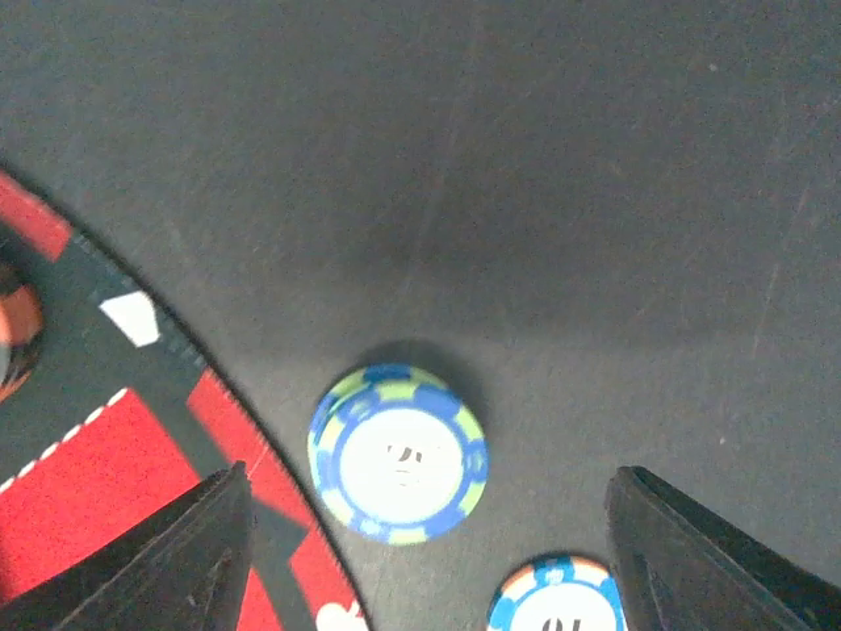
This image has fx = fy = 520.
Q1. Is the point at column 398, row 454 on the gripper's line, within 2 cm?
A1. Yes

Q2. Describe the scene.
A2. A gripper's two dark fingers reach in over a dark, scuffed surface. Round poker chips with white centres and coloured edges sit on it, some blue and green and some blue and white. On the left is part of a curved black item with red and white markings, with a blurry orange and dark object at the edge.

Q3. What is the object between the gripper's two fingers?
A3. It is a small stack of blue and green poker chips with a white centre on top.

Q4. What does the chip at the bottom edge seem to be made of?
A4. It seems to be made of hard plastic or a similar composite.

